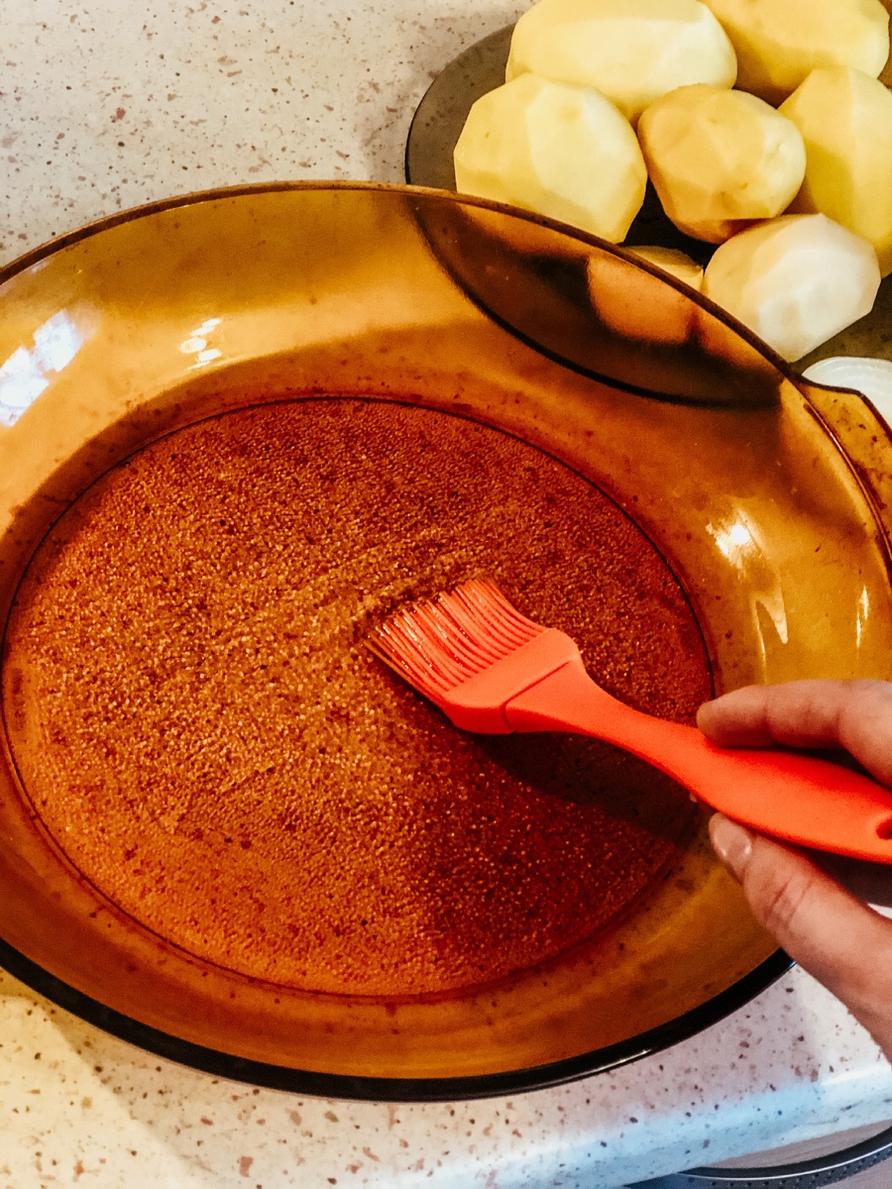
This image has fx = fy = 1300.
How much distance separates the camera from pixel <409, 288> in inches? Round it. Answer in a sentence. Its depth is about 17 in.
what's the real distance the pale yellow potato at <554, 155> to the brush bristles at <452, 637>
Report lengths in inches. Round it. Tell me briefly. About 6 in.
Estimate the camera's range to the pale yellow potato at <554, 155>. Report lengths in inches. Round it. Answer in a sentence. The pale yellow potato at <554, 155> sits about 16 in away.
how far is pixel <149, 300> from pixel <549, 553> in real life
Report lengths in inches. Round it. Answer in a sentence. I get 6 in.
